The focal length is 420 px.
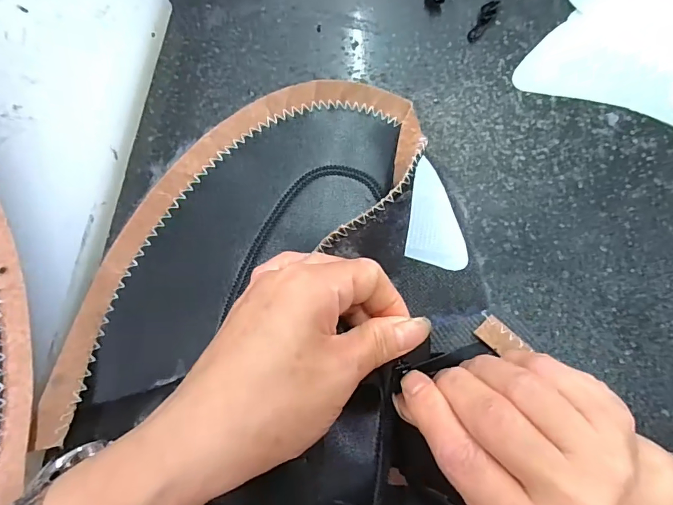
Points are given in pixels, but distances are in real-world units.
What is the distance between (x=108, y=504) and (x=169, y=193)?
0.479 feet

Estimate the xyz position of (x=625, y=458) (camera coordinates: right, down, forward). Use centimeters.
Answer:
(10.5, 7.4, 15.3)

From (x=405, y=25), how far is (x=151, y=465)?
276 millimetres

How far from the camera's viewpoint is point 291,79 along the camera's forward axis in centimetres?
25.9

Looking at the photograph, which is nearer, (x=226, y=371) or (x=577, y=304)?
(x=226, y=371)

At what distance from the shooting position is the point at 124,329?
0.712 ft

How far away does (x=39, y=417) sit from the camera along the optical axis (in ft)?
0.64

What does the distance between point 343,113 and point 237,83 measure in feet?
0.22

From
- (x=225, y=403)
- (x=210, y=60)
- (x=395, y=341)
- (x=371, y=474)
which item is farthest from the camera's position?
(x=210, y=60)

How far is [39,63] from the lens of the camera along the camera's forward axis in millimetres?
218

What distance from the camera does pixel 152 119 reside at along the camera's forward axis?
247 mm

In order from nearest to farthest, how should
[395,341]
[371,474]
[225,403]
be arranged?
[225,403]
[395,341]
[371,474]

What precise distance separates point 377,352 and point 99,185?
0.16m

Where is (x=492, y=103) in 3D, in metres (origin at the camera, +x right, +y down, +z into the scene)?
(0.101, -0.096, 0.272)

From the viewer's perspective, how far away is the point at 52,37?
22.0 cm

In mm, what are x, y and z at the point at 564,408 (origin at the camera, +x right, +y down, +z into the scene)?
(86, 58, 159)

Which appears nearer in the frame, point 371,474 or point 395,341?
point 395,341

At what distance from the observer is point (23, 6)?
8.67 inches

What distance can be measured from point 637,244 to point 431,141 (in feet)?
0.48

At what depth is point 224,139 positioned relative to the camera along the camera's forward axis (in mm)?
235

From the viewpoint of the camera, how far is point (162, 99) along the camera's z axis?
0.25 meters

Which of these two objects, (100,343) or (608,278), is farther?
(608,278)

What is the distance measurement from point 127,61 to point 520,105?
23.8 centimetres
